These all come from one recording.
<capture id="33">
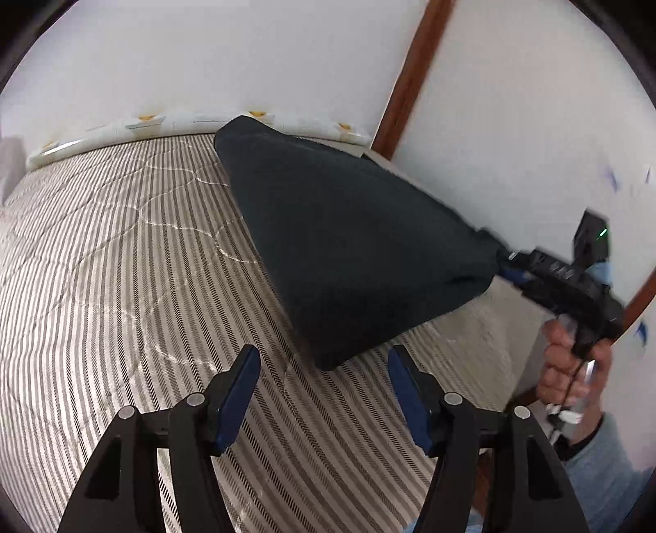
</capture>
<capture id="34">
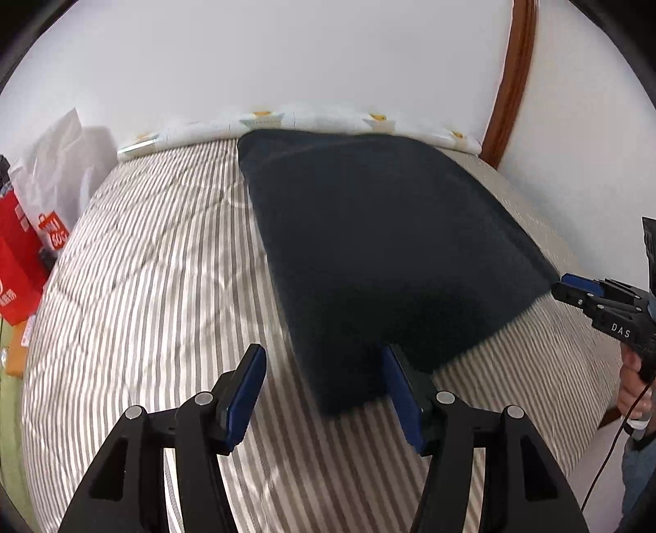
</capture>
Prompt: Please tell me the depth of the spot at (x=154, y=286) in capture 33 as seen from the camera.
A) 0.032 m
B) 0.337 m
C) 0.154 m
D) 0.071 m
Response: C) 0.154 m

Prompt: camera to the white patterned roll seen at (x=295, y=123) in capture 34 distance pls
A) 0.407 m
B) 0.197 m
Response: A) 0.407 m

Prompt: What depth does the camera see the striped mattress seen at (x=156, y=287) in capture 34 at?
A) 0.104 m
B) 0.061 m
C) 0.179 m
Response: C) 0.179 m

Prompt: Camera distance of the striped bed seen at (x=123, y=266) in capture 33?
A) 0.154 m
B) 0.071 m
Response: A) 0.154 m

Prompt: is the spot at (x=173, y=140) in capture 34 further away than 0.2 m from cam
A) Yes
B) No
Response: A) Yes

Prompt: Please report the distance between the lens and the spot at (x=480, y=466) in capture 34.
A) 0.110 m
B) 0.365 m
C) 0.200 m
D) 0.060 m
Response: A) 0.110 m

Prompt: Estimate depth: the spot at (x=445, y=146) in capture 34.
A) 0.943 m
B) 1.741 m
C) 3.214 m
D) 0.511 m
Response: D) 0.511 m

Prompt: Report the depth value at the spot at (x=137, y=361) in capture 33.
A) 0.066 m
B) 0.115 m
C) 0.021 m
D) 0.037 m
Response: B) 0.115 m

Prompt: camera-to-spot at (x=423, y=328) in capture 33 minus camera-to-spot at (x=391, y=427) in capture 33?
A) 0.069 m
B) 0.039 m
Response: A) 0.069 m

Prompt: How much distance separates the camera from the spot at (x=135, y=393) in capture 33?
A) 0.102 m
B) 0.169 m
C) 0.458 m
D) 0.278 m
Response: A) 0.102 m

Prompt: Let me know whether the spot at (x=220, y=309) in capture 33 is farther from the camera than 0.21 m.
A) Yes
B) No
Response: B) No

